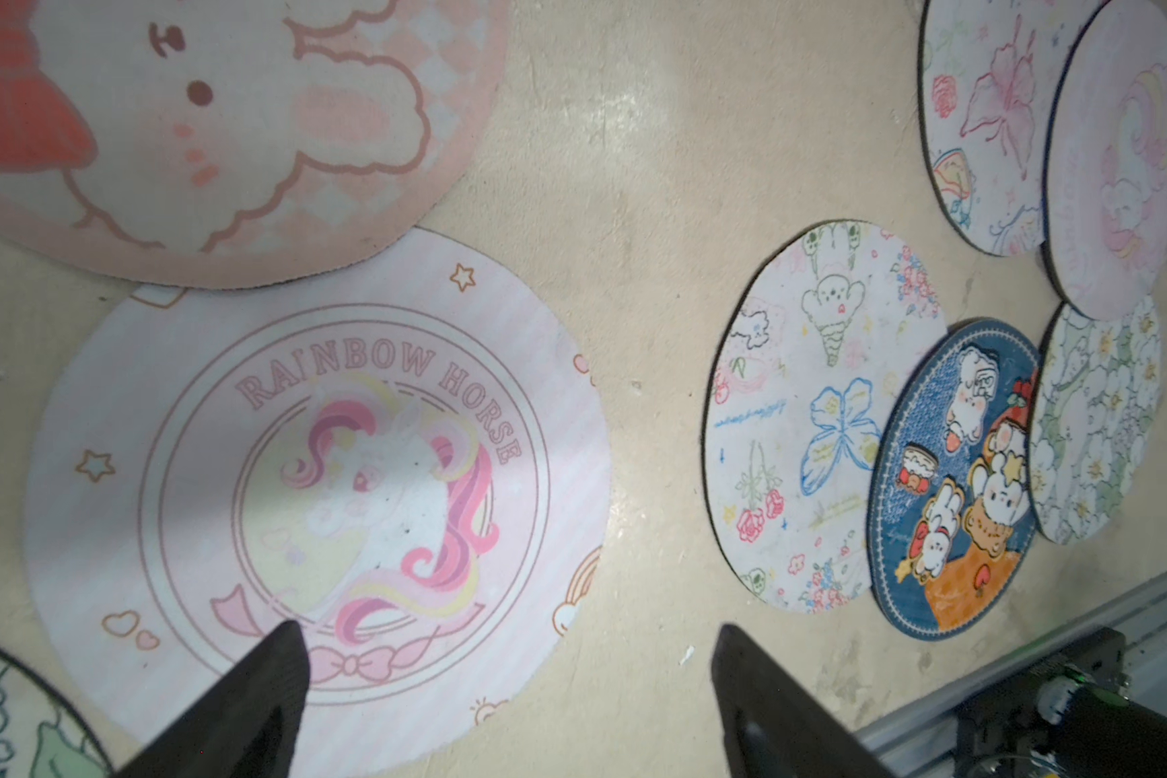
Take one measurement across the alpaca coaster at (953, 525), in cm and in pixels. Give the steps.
Physical size ≈ 17.4 cm
Opposite edges: (949, 634), (956, 330)
Apparent size = sqrt((956 - 949)^2 + (634 - 330)^2) = 304 px
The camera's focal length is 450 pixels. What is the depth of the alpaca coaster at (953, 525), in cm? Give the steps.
Depth = focal length * physical size / apparent size = 450 * 17.4 / 304 = 25.8 cm
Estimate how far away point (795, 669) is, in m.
0.23
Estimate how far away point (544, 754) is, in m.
0.19
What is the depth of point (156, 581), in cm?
13.2
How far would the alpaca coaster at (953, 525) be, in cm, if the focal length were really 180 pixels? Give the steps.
Depth = focal length * physical size / apparent size = 180 * 17.4 / 304 = 10.3 cm
